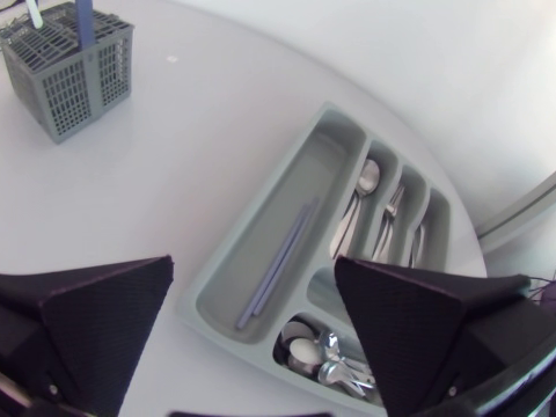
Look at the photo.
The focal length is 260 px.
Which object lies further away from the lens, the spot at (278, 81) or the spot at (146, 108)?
spot at (278, 81)
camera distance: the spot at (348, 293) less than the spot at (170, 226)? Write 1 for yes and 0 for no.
1
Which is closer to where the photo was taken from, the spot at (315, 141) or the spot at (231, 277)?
spot at (231, 277)
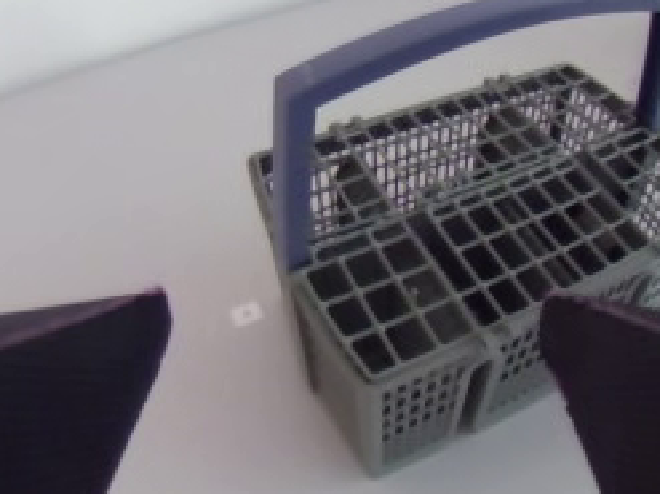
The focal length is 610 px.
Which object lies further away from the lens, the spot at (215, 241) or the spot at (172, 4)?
spot at (172, 4)
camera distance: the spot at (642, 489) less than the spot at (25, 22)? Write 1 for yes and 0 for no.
1
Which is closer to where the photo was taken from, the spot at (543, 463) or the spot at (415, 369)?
spot at (415, 369)
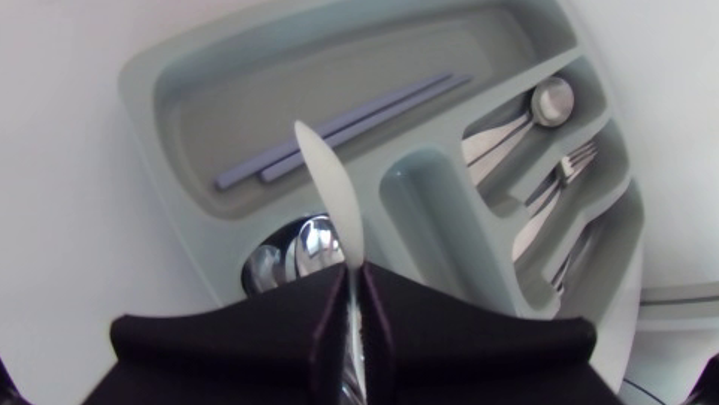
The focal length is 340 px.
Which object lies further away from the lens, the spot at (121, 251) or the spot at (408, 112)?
spot at (408, 112)
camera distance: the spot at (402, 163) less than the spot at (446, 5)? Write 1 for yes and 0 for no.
1
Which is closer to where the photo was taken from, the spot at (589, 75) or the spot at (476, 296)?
spot at (476, 296)
